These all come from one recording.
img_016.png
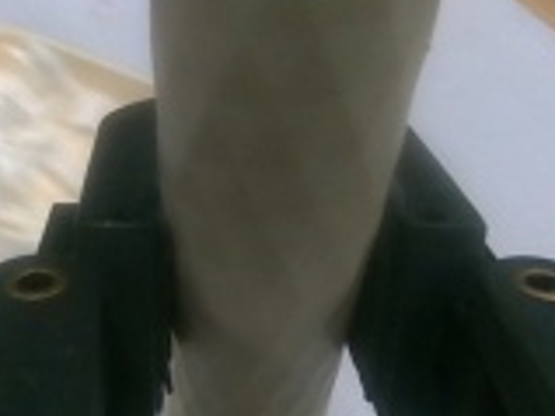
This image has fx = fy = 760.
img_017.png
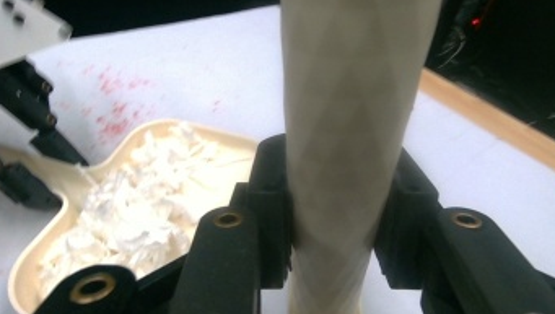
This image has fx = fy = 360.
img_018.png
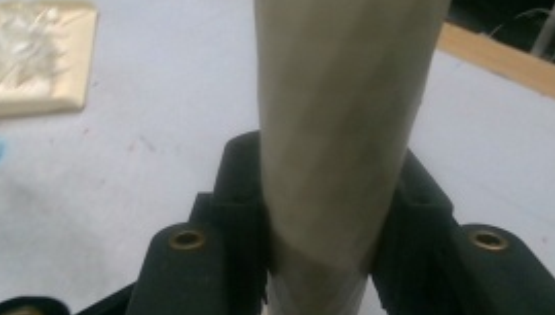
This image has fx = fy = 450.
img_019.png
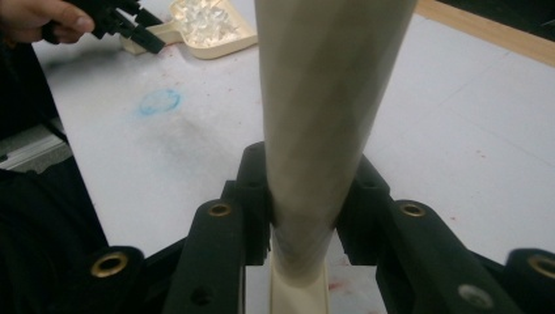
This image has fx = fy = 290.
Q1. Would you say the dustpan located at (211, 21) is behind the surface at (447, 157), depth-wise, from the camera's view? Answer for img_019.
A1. yes

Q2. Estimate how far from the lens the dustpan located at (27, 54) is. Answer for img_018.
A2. 40.0 cm

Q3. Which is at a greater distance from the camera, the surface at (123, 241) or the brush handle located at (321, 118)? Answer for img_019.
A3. the surface at (123, 241)

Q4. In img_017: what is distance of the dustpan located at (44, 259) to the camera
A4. 22.1 cm

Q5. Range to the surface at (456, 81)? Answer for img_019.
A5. 33.0 cm

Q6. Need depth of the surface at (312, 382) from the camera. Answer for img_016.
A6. 9.6 cm

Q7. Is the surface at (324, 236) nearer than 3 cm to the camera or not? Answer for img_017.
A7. no

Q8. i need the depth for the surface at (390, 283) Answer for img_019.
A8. 6.9 cm

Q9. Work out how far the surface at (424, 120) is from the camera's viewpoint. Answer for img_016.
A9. 34.1 cm

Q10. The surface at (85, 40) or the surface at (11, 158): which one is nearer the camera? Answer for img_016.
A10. the surface at (11, 158)

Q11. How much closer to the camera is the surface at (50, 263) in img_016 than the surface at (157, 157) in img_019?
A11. 21.4 cm

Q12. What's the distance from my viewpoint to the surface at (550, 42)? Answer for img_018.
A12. 148.8 cm

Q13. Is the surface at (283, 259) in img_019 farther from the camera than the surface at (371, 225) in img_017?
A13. yes

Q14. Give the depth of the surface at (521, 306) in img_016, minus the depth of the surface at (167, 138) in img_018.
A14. -28.0 cm

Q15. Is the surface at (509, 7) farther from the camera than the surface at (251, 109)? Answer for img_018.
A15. yes

